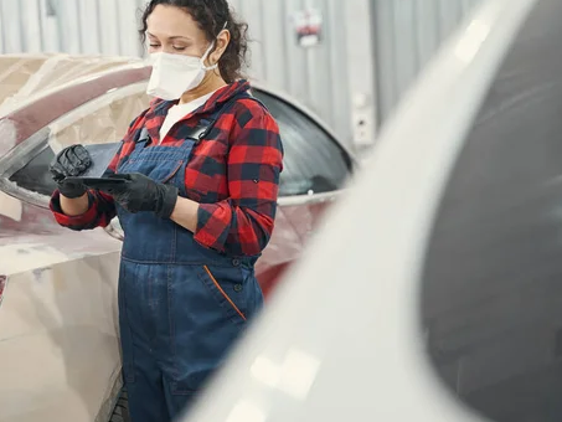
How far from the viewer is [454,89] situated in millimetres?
843

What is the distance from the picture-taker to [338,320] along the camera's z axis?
71cm

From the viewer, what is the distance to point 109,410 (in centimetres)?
218

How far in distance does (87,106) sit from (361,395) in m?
1.91

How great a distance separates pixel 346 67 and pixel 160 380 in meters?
3.99

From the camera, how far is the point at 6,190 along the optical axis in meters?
2.22

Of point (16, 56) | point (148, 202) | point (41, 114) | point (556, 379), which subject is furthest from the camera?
point (16, 56)

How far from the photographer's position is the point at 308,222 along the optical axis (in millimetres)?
3030

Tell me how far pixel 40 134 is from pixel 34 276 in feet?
1.45

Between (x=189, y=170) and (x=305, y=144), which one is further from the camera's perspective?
(x=305, y=144)

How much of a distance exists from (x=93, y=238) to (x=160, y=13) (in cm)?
56

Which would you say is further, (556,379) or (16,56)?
(16,56)

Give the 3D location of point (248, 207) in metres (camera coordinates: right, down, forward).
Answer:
(-0.07, -0.01, 2.04)

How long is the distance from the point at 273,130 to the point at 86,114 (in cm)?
60

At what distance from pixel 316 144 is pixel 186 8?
133cm

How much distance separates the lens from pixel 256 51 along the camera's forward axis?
20.2 ft

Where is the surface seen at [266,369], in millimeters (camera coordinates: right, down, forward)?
(-11, 119, 709)

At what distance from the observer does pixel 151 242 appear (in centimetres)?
208

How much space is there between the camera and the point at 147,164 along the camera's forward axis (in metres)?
2.11

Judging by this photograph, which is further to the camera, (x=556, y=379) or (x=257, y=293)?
(x=257, y=293)

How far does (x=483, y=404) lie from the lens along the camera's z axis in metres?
0.71

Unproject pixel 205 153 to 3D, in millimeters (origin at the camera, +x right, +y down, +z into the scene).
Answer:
(-164, -125, 2058)

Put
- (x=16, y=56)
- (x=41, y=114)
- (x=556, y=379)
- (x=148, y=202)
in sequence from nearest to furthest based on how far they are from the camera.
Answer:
(x=556, y=379), (x=148, y=202), (x=41, y=114), (x=16, y=56)
